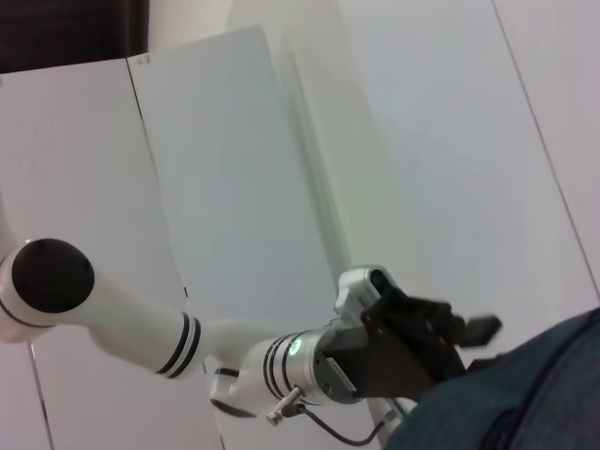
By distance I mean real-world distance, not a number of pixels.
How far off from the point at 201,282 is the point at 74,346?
322 millimetres

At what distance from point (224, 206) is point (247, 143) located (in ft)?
0.522

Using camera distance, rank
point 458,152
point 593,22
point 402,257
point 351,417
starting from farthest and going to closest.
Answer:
point 351,417 > point 402,257 > point 458,152 > point 593,22

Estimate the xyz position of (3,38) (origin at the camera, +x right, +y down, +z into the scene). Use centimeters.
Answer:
(-195.8, -123.3, 399.4)

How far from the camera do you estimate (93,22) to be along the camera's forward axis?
384.2 centimetres

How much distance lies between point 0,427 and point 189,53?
979mm

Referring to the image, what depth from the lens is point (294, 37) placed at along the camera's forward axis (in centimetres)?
132.2

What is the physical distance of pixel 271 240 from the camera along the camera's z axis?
1381 millimetres

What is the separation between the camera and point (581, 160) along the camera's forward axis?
0.674 meters

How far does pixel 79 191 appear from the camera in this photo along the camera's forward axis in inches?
55.02

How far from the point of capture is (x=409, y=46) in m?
0.925

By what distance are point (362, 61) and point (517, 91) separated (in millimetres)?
388

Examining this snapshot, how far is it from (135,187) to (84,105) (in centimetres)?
22.6

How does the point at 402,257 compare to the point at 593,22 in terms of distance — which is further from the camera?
the point at 402,257

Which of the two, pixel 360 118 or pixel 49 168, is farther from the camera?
pixel 49 168

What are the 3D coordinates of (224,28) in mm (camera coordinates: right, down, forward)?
(-223, -582, 1774)

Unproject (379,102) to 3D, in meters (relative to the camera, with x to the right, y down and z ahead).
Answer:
(0.140, -0.217, 1.047)

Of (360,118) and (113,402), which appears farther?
(113,402)

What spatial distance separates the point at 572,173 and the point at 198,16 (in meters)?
1.621

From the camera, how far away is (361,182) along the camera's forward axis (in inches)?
46.63

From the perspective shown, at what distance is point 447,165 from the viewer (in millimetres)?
904

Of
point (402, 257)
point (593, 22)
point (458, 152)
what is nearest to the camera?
point (593, 22)

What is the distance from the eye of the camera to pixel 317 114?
1310 millimetres
